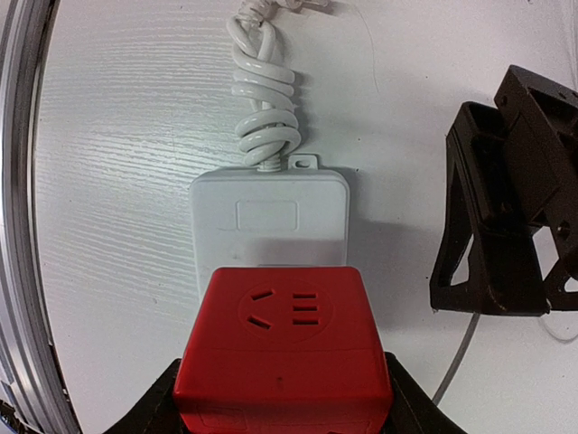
How far does the camera sit from the surface at x=191, y=404 in millimetres? Answer in JSON.
=> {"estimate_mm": 65}
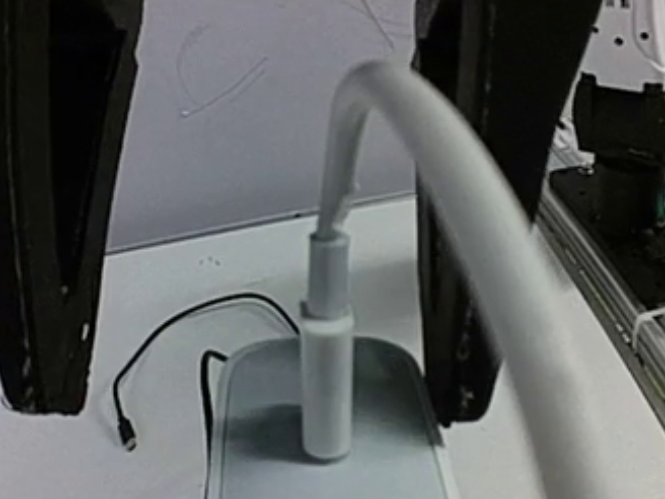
How far does the camera sit from the surface at x=173, y=13 in millimetres? Answer in JSON.
=> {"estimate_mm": 584}
